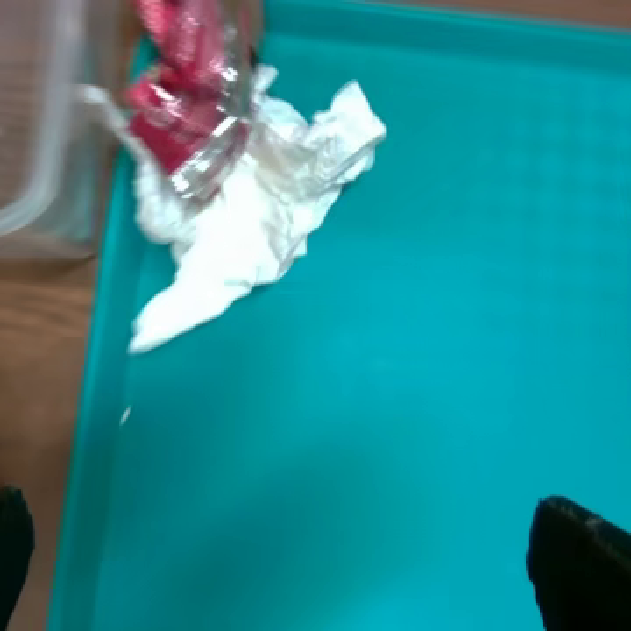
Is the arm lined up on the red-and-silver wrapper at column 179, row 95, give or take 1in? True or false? false
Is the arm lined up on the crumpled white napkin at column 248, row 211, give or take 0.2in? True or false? false
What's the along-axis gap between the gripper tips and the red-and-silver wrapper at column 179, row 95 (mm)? 173mm
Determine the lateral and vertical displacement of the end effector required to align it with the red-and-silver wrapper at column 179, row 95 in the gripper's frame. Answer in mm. 41mm left / 52mm up
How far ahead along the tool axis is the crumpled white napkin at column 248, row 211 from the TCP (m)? 0.166m
